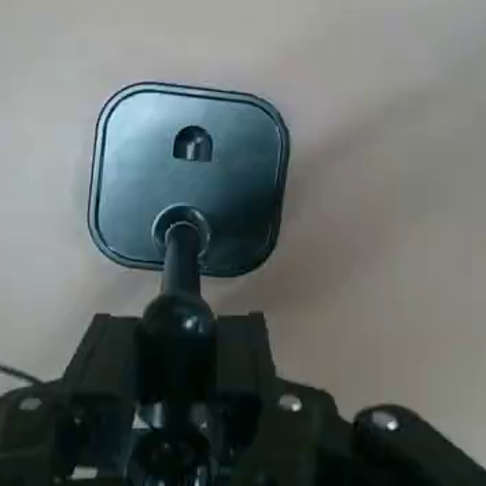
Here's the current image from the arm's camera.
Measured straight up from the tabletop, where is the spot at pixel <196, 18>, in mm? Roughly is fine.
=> Approx. 0 mm
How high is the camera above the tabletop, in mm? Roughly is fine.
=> Approx. 358 mm
